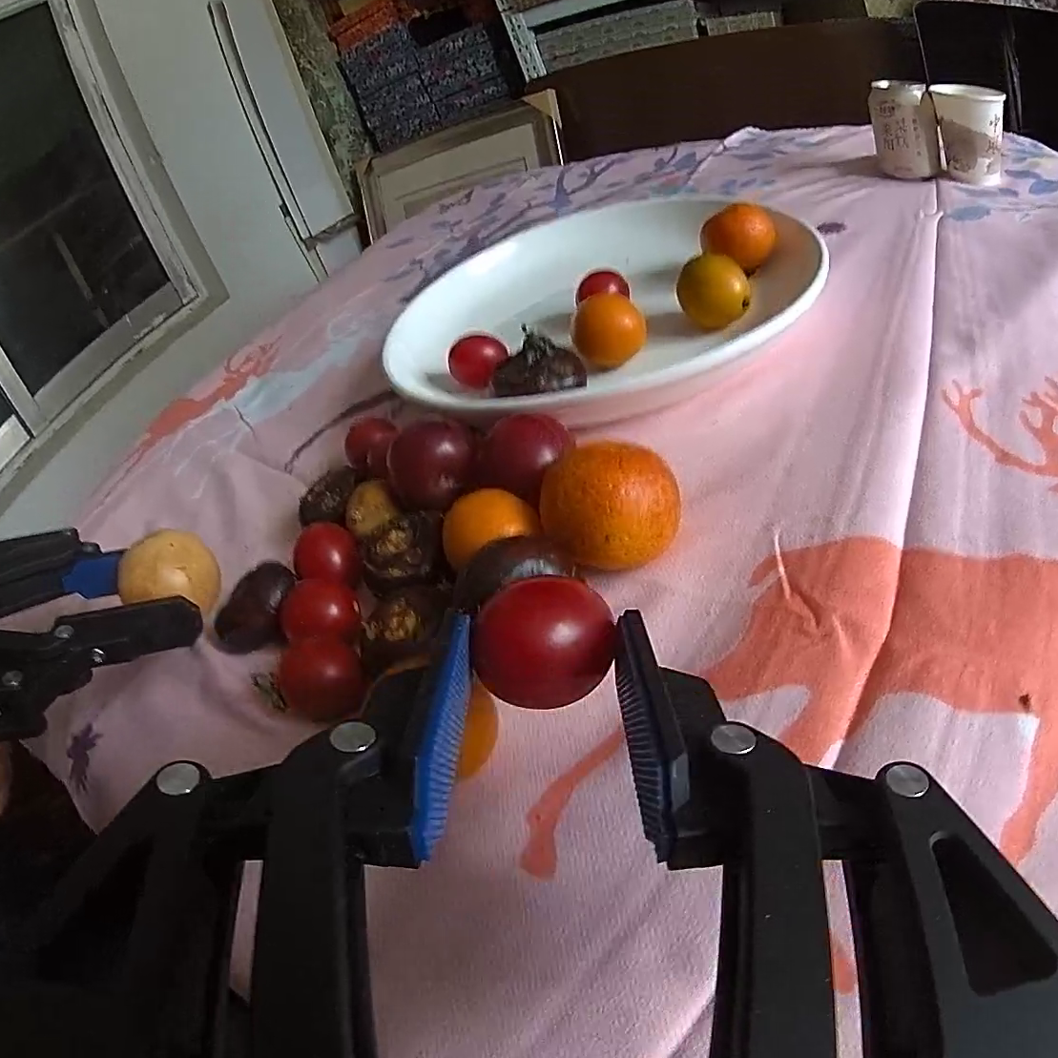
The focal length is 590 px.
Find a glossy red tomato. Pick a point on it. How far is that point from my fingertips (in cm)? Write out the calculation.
Where the fingertips would meet: at (550, 642), depth ≈ 12.9 cm
Glossy red tomato: at (547, 641), depth ≈ 11.5 cm
Ahead = object depth − fingertip depth = 11.5 − 12.9 = -1.4 cm
Right of the fingertips ≈ -0.1 cm
Down from the fingertips ≈ -0.4 cm
Distance = √(ahead² + right² + down²) = √((-1.4)² + (-0.1)² + (-0.4)²) = 1.5 cm
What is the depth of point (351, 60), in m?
1.381
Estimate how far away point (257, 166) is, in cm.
129.8
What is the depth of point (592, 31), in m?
1.097
